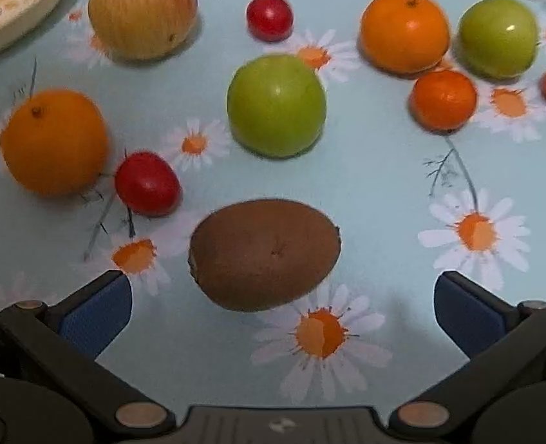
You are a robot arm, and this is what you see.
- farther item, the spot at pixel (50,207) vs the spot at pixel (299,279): spot at pixel (50,207)
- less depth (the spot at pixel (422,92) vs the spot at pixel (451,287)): spot at pixel (451,287)
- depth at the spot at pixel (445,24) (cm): 27.1
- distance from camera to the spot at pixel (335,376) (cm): 20.8
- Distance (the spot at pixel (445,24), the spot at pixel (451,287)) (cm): 21.1
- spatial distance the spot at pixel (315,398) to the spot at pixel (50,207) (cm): 17.8
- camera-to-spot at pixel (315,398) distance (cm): 20.3
